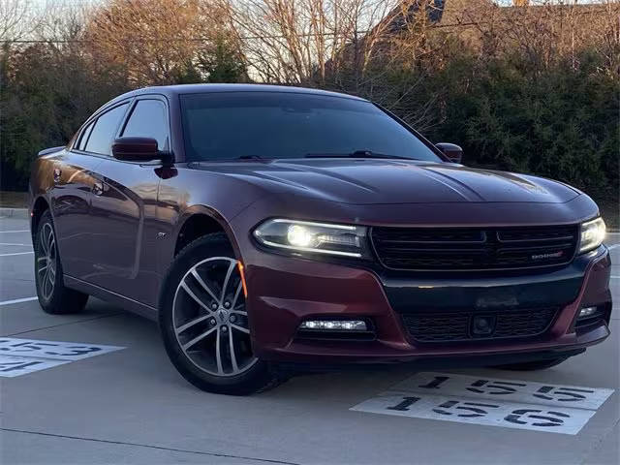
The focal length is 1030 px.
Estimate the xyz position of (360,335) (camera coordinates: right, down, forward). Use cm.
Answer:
(23, 46, 462)

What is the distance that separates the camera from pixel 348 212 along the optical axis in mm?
4617

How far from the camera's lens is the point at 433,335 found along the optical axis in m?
4.69

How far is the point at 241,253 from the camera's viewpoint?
15.7ft

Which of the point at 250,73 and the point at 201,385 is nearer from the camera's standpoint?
the point at 201,385

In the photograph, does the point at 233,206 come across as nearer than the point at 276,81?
Yes

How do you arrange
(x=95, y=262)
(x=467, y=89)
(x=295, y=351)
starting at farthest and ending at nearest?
(x=467, y=89)
(x=95, y=262)
(x=295, y=351)

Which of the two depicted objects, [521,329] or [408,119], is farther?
[408,119]

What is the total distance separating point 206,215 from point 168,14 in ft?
84.1

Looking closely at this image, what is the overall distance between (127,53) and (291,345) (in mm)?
26487

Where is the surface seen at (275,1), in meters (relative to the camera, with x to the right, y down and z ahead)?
(-0.90, -6.07, 26.97)

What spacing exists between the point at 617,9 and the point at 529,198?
2218 cm

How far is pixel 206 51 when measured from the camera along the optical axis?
1102 inches

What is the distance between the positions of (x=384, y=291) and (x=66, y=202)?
3333mm

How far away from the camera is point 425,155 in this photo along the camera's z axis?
6.43 meters

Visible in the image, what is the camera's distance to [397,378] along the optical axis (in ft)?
18.2

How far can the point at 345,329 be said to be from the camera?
4.61 metres

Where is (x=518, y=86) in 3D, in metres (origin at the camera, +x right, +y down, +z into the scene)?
(4.98, -3.48, 24.47)

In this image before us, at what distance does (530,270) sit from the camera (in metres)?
4.84

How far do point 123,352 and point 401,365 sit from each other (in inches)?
91.8

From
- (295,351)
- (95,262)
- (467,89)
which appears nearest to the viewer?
(295,351)

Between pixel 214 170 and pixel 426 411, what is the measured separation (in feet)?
5.46

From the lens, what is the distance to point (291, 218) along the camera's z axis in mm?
4660
